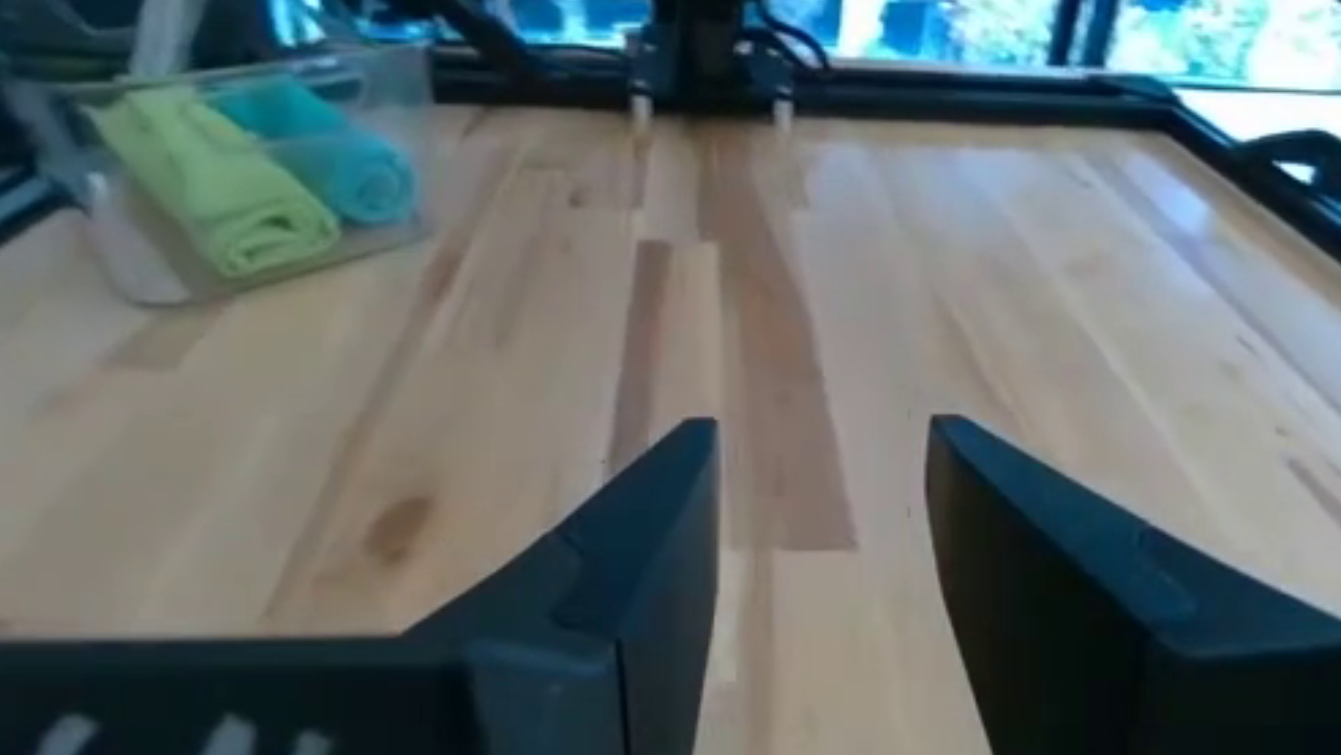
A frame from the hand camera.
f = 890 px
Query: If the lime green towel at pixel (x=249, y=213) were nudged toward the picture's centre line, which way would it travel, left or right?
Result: right
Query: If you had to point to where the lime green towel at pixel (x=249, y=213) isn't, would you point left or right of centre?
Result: right
